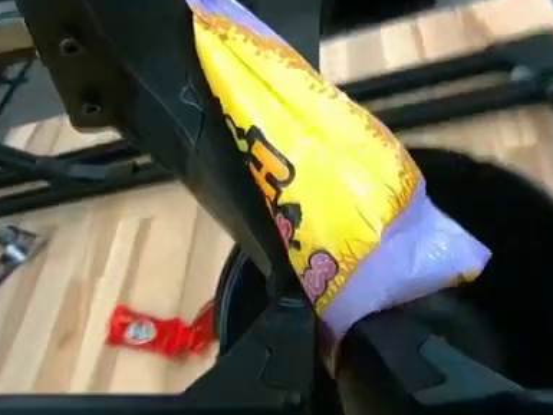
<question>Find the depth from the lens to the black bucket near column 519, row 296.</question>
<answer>Approximately 263 millimetres.</answer>
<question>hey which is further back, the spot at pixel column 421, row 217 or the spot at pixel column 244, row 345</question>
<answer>The spot at pixel column 421, row 217.</answer>
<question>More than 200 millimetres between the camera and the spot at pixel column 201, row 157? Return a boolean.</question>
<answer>False</answer>
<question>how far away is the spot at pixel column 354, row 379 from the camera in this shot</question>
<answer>Approximately 82 millimetres.</answer>
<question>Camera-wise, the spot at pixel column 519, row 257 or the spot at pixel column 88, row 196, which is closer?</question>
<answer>The spot at pixel column 519, row 257.</answer>
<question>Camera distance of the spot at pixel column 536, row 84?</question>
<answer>Approximately 411 millimetres.</answer>
